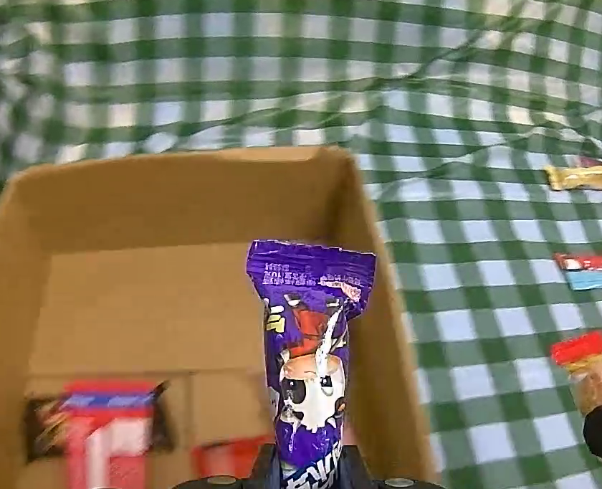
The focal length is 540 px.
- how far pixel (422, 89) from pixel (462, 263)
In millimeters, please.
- around 283 millimeters
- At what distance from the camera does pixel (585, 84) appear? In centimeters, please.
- around 69.5 centimeters
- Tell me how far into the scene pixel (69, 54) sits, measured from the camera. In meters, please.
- around 0.607 meters
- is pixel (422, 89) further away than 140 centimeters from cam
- no
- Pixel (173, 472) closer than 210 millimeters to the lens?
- no
